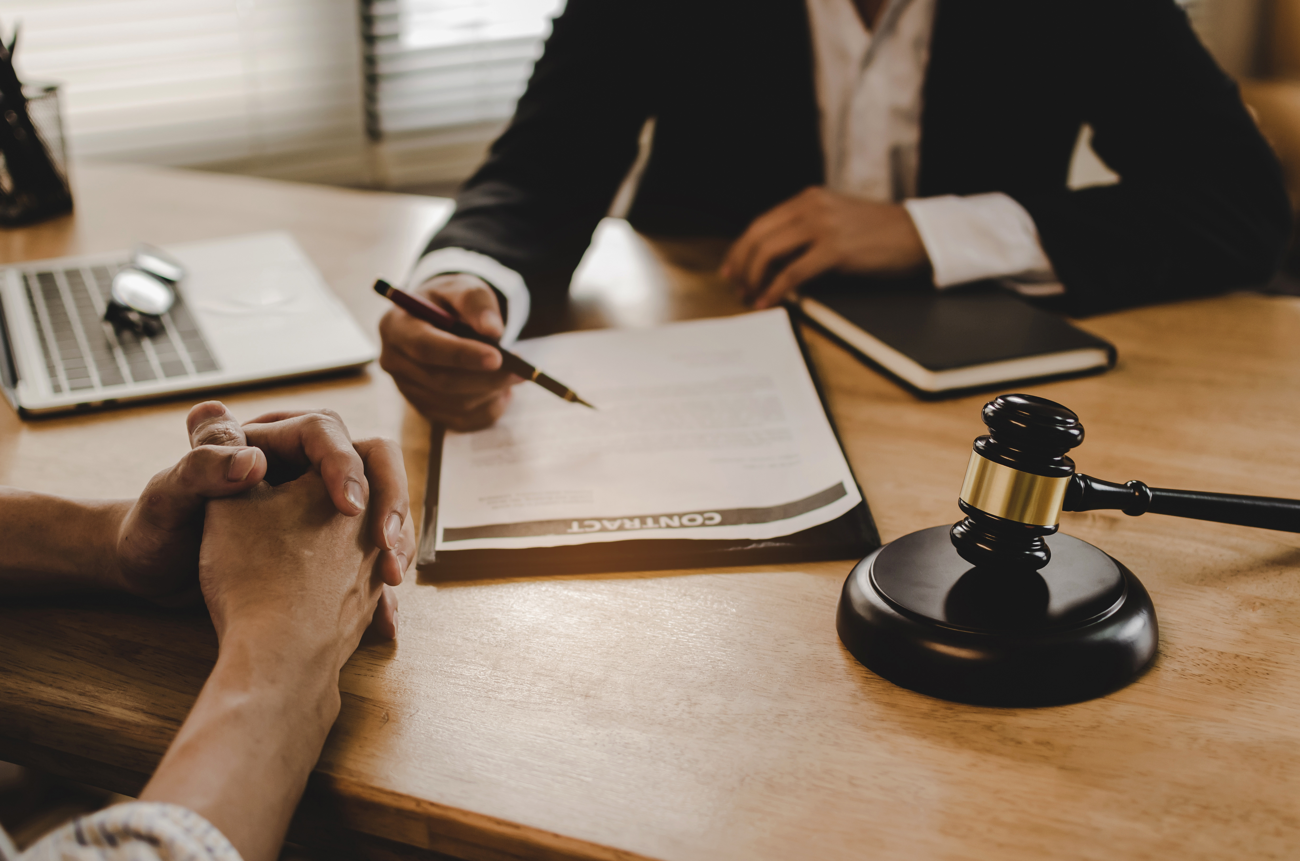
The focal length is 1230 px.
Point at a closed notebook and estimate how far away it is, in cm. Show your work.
Pixel: (950, 334)
Edges: (800, 308), (1114, 360)
Apparent size = √((1114 − 800)² + (360 − 308)²) = 318 px
Real size ≈ 19.2 cm
Depth = focal length × real size ÷ apparent size = 1230 × 19.2 ÷ 318 = 74.3 cm
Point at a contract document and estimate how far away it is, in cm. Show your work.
Pixel: (650, 445)
Edges: (440, 480), (826, 418)
Apparent size = √((826 − 440)² + (480 − 418)²) = 391 px
Real size ≈ 20.3 cm
Depth = focal length × real size ÷ apparent size = 1230 × 20.3 ÷ 391 = 63.9 cm
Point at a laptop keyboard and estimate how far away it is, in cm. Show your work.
Pixel: (98, 338)
Edges: (27, 302), (215, 369)
Apparent size = √((215 − 27)² + (369 − 302)²) = 200 px
Real size ≈ 12.4 cm
Depth = focal length × real size ÷ apparent size = 1230 × 12.4 ÷ 200 = 76.3 cm
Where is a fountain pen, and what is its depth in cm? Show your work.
Pixel: (468, 330)
Edges: (374, 284), (593, 409)
Apparent size = √((593 − 374)² + (409 − 284)²) = 252 px
Real size ≈ 13.7 cm
Depth = focal length × real size ÷ apparent size = 1230 × 13.7 ÷ 252 = 66.9 cm
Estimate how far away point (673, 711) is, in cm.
48.3
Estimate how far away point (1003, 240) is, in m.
0.825
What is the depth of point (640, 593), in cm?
54.4
